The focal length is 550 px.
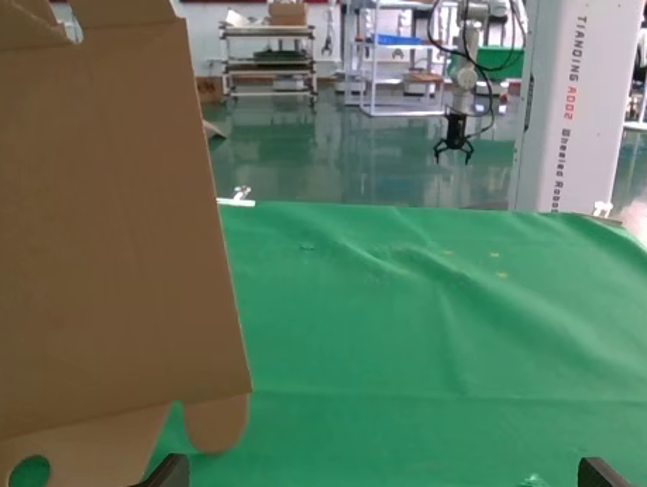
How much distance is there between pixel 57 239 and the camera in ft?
0.924

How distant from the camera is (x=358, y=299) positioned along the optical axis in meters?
0.556

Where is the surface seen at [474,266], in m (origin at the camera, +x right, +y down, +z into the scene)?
(0.172, 0.026, 0.619)

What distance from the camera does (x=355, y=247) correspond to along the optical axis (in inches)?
26.04

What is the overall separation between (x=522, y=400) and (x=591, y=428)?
0.052 m

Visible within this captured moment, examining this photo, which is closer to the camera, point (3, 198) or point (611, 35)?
point (3, 198)

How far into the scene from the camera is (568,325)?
503 mm

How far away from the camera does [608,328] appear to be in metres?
0.503

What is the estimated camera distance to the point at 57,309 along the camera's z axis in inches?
11.58

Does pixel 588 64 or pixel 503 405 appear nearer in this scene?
pixel 503 405

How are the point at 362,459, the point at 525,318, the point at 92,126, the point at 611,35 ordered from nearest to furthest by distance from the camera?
the point at 92,126 < the point at 362,459 < the point at 525,318 < the point at 611,35

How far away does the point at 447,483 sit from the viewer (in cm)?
34.3

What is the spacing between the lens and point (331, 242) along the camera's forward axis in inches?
26.66

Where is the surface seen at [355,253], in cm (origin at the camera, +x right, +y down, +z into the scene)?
(3.9, 1.1, 65.1)

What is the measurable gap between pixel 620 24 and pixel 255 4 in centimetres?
437.4

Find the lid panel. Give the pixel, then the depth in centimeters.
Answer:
(54, 229), 28.0 centimeters

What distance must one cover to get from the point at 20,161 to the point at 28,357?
4.15 inches

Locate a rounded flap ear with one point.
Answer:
(213, 422)

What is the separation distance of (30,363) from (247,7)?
5.633 meters
